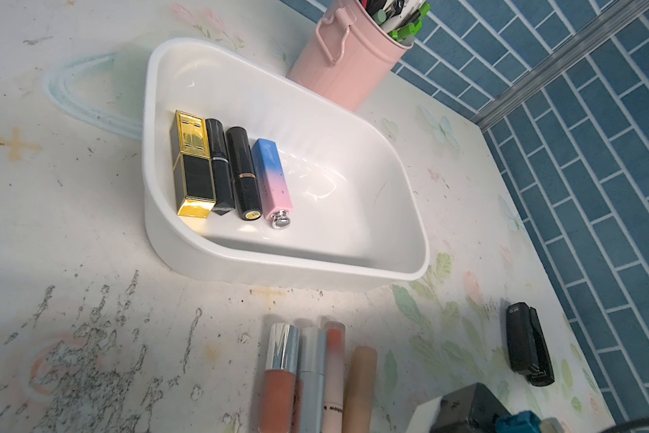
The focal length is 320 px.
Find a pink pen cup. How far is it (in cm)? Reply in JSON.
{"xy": [349, 57], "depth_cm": 32.9}
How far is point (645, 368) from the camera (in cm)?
55.1
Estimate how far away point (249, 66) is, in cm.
25.2
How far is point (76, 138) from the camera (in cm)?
21.9
